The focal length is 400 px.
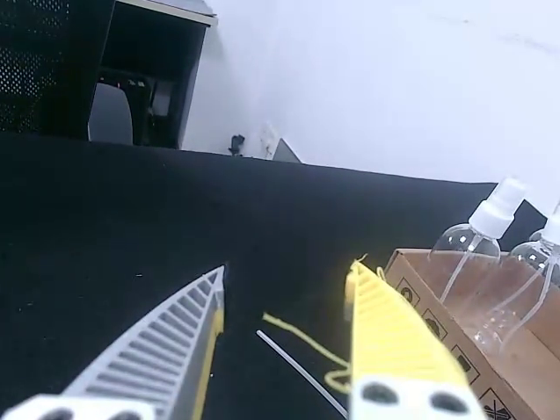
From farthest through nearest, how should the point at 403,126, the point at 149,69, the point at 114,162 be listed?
the point at 149,69 > the point at 403,126 > the point at 114,162

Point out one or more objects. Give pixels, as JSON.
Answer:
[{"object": "box", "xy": [437, 293]}]

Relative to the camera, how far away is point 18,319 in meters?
0.236

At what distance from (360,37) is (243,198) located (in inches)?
39.38

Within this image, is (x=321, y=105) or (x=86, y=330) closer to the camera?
(x=86, y=330)

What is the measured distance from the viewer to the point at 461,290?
0.340 m

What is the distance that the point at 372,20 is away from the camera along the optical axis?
1189mm

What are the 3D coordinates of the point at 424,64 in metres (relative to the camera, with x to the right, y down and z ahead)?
(0.352, -0.356, 0.989)

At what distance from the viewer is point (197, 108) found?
202.9 cm

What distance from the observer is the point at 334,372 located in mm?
279

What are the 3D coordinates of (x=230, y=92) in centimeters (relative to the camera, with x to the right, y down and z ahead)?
(-24.5, -58.4, 197.9)

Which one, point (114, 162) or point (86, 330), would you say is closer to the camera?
point (86, 330)

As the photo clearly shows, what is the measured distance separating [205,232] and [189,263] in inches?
1.87

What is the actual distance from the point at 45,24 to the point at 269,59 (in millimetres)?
1598

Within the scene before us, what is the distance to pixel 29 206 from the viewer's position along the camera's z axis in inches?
12.57

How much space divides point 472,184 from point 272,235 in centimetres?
47.7

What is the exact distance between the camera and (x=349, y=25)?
4.253 feet

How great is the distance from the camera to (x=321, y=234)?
1.390ft
